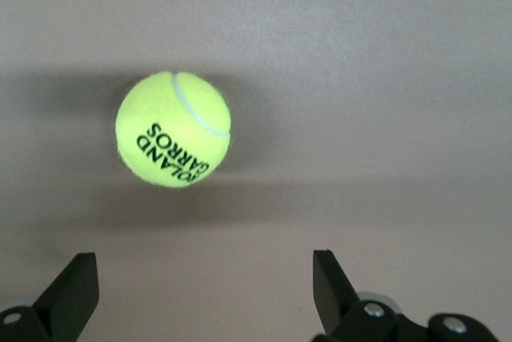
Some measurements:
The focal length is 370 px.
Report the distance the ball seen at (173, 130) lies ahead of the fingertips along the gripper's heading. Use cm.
4.4 centimeters
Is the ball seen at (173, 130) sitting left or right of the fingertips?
Left
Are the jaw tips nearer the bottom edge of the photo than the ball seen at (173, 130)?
Yes
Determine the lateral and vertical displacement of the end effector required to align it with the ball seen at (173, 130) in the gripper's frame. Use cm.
Left: 1.9 centimeters, up: 5.2 centimeters
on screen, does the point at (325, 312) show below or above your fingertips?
Below
